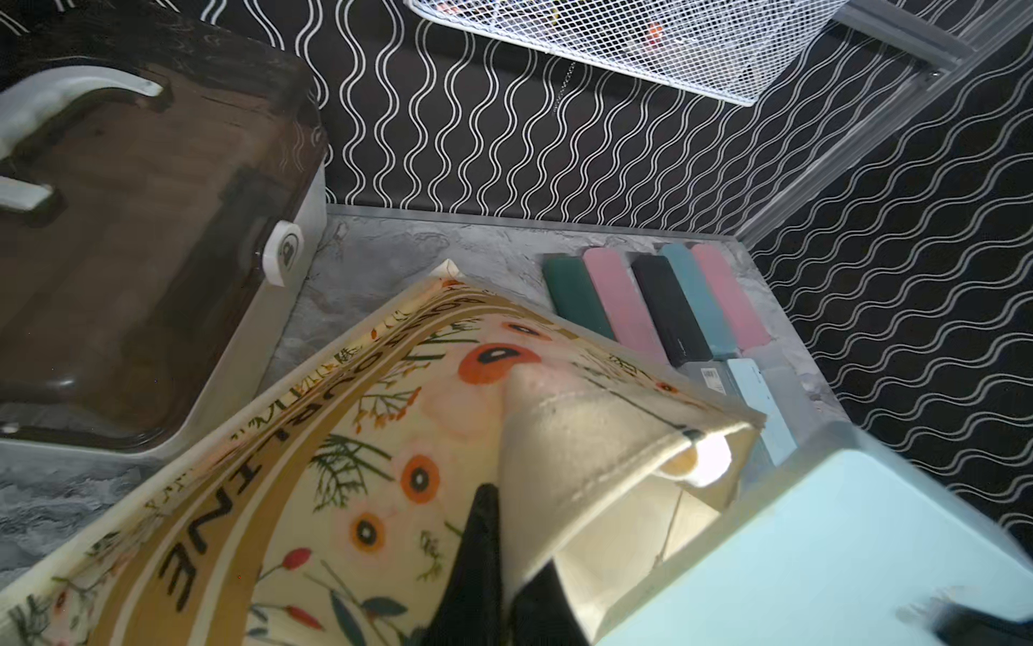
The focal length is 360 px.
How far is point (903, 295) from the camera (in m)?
0.616
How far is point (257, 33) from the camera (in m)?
0.371
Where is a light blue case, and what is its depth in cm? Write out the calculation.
Location: (708, 313)
Endpoints: (671, 243), (730, 357)
Size in pixels = √((730 - 671)² + (357 - 243)²) = 128 px
Real size ≈ 22.9 cm
Distance from the camera = focal length × real size / size in pixels = 360 × 22.9 / 128 = 64.4 cm
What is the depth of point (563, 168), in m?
0.596
